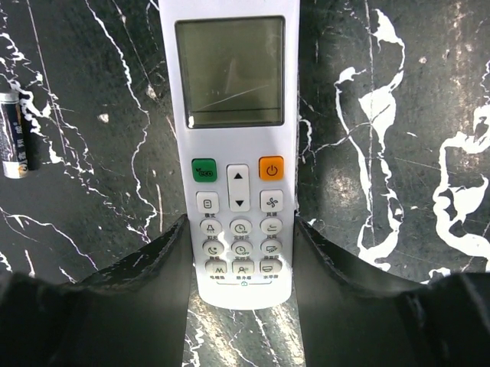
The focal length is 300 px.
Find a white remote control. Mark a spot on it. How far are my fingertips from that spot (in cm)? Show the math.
Where the fingertips would meet: pixel (244, 225), depth ≈ 14.9 cm
White remote control: pixel (232, 49), depth ≈ 9.8 cm
Forward = object depth − fingertip depth = 9.8 − 14.9 = -5.1 cm
Right of the fingertips ≈ -0.3 cm
Down from the fingertips ≈ -6.4 cm
Total distance = √(forward² + right² + down²) = √((-5.1)² + (-0.3)² + (-6.4)²) = 8.2 cm
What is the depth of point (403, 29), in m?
0.11
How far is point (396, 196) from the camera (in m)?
0.14
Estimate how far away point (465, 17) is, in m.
0.11
